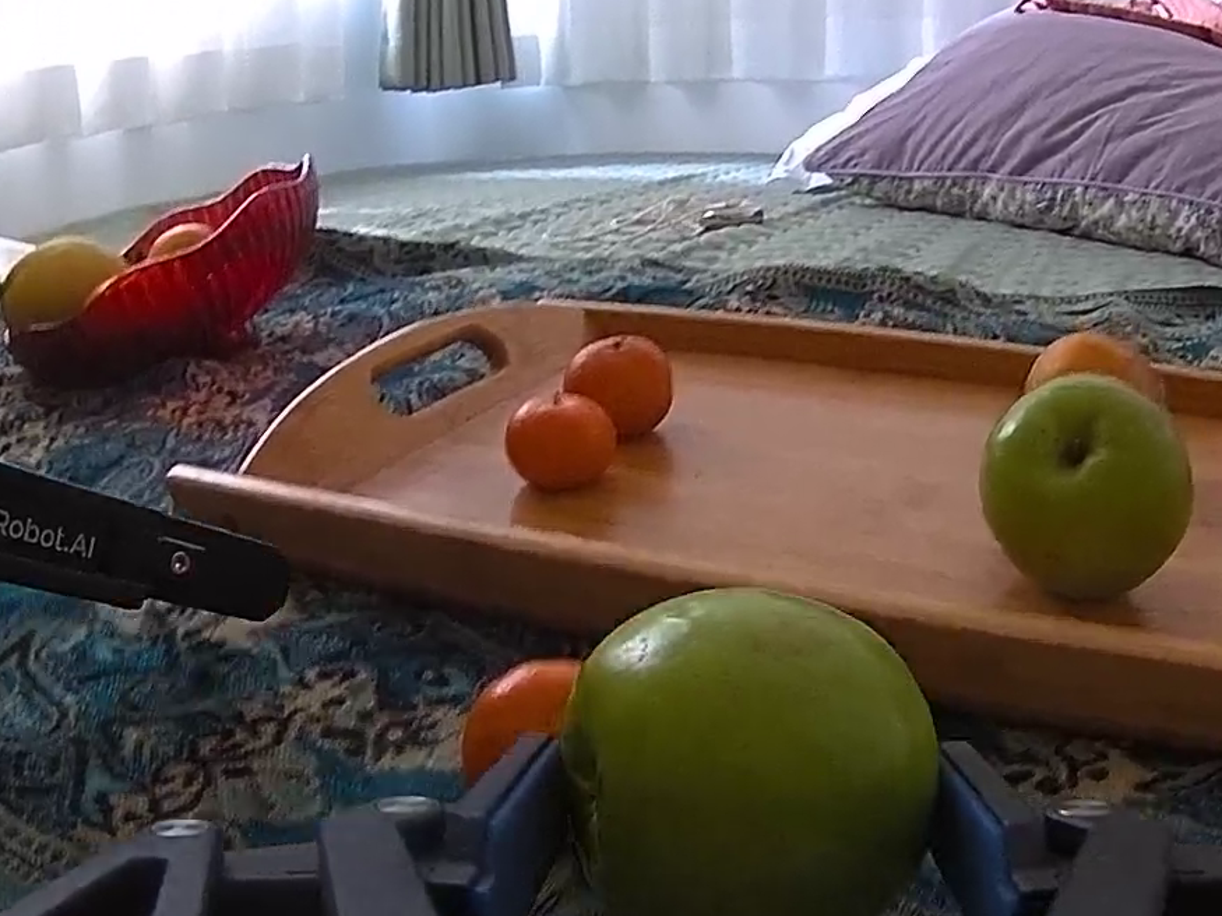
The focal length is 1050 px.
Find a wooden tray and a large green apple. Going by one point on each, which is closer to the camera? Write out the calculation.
Wooden tray: pixel (810, 461), depth ≈ 35.8 cm
Large green apple: pixel (747, 744), depth ≈ 11.5 cm
Compare the depths: 11.5 < 35.8
Closer to the camera: large green apple
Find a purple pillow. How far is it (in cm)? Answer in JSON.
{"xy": [1050, 120], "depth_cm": 96.9}
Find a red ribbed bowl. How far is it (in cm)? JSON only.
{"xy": [189, 303], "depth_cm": 47.8}
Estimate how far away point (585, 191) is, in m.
1.227
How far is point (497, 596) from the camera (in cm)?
26.5
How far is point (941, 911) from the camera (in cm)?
17.2
